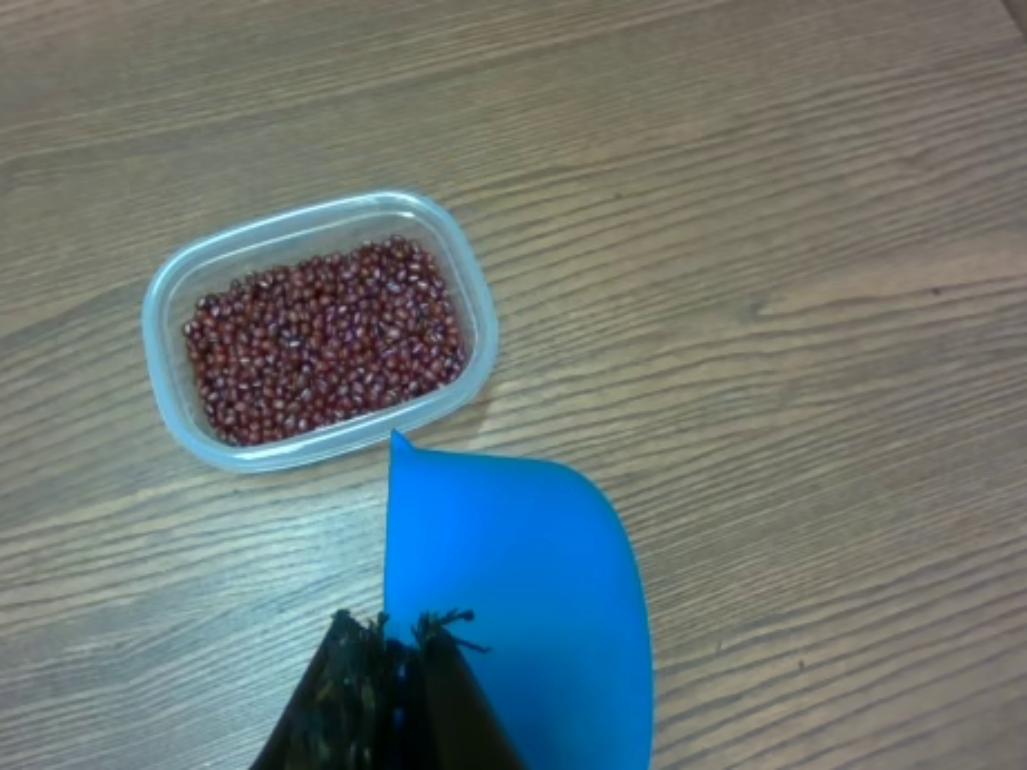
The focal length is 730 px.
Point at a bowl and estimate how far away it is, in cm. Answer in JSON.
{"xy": [309, 231], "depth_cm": 35.9}
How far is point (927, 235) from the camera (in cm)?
43.9
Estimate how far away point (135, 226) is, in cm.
42.8
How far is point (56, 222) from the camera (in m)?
0.428
